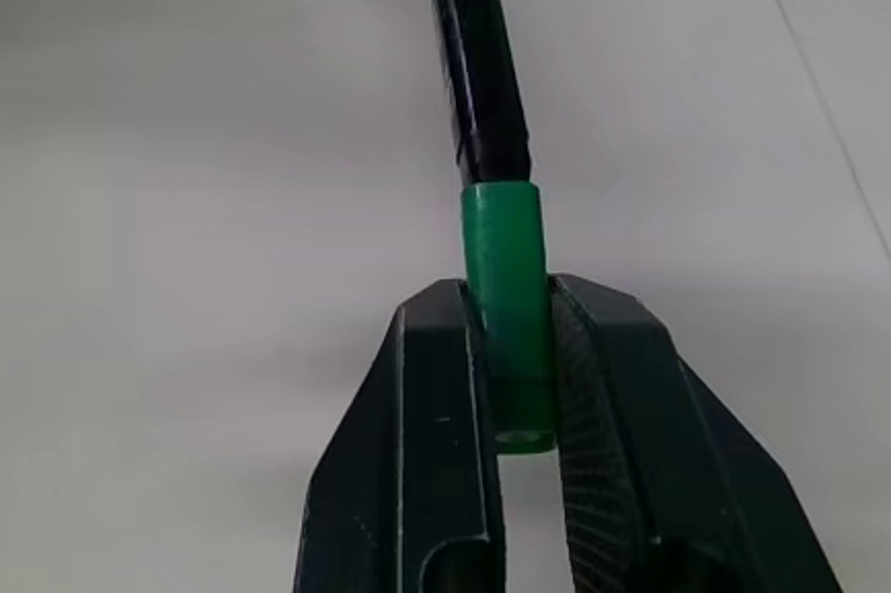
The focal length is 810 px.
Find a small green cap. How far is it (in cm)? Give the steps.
Position in the image: (499, 257)
Edge pixels: (499, 183), (521, 451)
Apparent size = √((521 − 499)² + (451 − 183)²) = 269 px
Real size ≈ 3.2 cm
Depth = focal length × real size ÷ apparent size = 810 × 3.2 ÷ 269 = 9.6 cm
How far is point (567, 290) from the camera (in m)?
0.090
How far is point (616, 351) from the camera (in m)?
0.073
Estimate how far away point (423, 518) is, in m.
0.061
